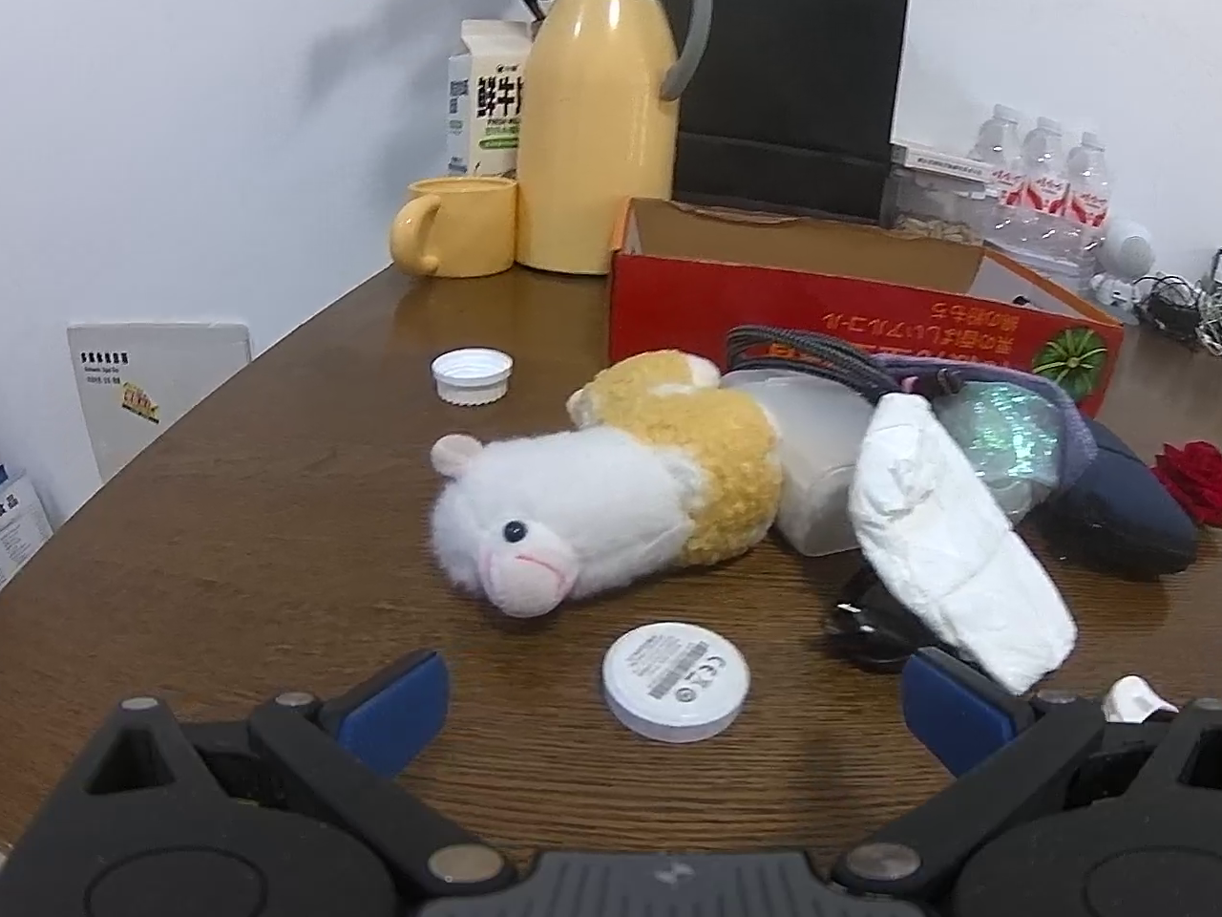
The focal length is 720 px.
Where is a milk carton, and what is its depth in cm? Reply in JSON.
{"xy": [487, 67], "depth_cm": 56.7}
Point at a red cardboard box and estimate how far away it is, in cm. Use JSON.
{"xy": [693, 274], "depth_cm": 36.5}
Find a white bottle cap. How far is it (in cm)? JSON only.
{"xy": [678, 679], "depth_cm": 19.1}
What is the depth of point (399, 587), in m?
0.226
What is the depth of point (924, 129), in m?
0.741
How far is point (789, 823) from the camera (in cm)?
16.2
